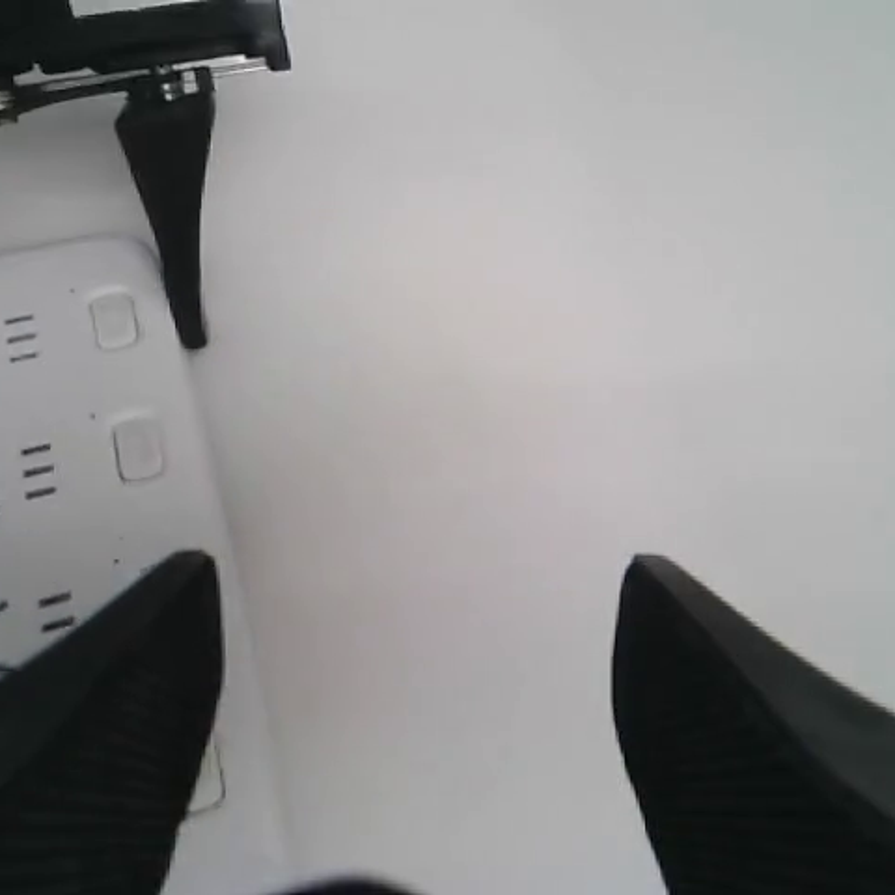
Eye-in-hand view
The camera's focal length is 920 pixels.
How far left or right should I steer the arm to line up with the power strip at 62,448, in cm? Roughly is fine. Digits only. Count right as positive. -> -9
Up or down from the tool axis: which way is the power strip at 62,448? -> down
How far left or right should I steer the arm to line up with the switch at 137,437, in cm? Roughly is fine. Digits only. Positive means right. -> -7
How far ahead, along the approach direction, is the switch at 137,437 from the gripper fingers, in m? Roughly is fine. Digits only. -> 0.13
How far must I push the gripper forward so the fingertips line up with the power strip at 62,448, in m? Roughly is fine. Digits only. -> 0.13
